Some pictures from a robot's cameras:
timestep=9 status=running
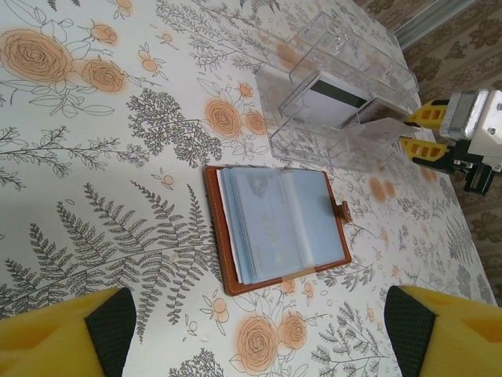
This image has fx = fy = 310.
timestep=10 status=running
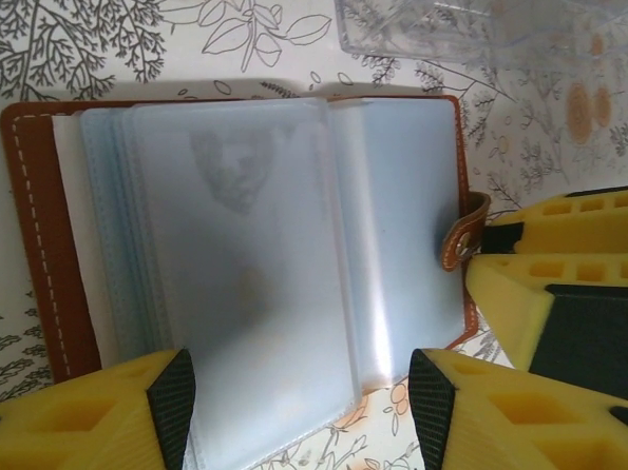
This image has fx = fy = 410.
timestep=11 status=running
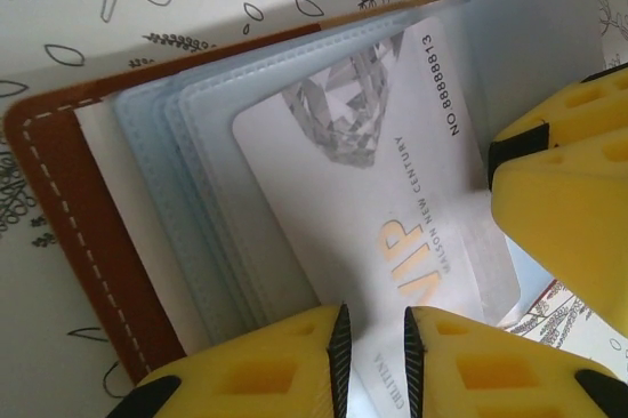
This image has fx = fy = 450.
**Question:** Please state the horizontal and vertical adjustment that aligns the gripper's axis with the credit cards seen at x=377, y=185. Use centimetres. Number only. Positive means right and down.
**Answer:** [0.0, -2.6]

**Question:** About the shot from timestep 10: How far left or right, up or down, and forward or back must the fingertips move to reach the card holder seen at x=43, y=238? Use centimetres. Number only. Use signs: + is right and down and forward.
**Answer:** [-5.7, -2.9, 0.9]

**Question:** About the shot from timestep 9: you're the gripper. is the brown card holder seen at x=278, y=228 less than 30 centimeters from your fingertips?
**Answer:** Yep

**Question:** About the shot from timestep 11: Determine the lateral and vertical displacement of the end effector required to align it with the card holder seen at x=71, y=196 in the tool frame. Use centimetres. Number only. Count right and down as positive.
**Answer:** [-5.0, -3.6]

